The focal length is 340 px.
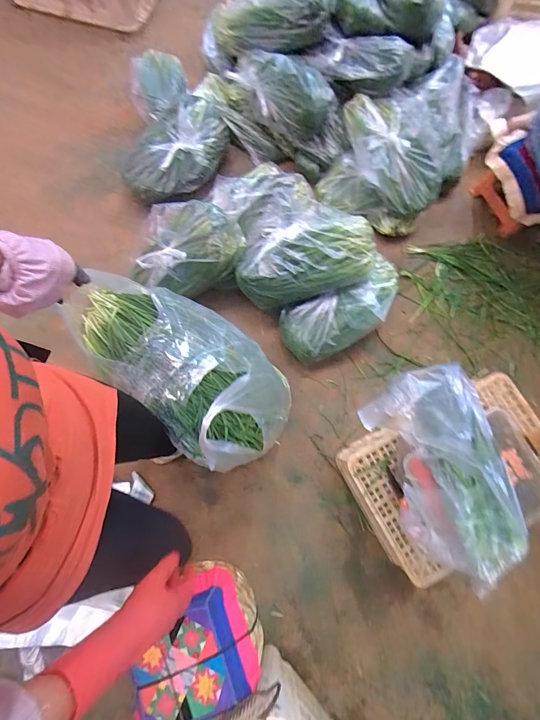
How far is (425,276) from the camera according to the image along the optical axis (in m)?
1.268

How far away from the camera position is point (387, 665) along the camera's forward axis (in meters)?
0.997

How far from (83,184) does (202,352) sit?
98.7cm

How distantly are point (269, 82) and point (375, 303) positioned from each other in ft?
2.577

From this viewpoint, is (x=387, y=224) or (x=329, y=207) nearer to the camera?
(x=329, y=207)

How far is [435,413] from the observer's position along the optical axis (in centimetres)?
82.6

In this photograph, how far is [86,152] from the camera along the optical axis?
130.6 centimetres

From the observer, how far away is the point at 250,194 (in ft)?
3.580

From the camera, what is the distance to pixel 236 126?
1275 mm

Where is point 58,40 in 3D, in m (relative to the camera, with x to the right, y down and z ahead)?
(-0.815, -1.229, 1.308)

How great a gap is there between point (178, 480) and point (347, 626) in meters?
0.683

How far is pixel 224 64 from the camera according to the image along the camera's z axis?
119.8 centimetres

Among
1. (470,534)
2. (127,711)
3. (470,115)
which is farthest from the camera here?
(470,115)

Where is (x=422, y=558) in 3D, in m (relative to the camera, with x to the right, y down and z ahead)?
(0.417, 0.542, 0.930)

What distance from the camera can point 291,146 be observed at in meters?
1.250

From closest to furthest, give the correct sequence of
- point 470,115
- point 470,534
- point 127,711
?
1. point 470,534
2. point 127,711
3. point 470,115

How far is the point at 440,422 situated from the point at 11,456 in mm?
844

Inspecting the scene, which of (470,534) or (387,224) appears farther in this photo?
(387,224)

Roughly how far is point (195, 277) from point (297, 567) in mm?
970

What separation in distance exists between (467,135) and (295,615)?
1.782 m

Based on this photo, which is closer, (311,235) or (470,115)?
(311,235)

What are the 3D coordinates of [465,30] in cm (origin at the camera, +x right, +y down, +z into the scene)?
(76.5, -129.0, 133.0)

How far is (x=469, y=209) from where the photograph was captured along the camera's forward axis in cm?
130.2
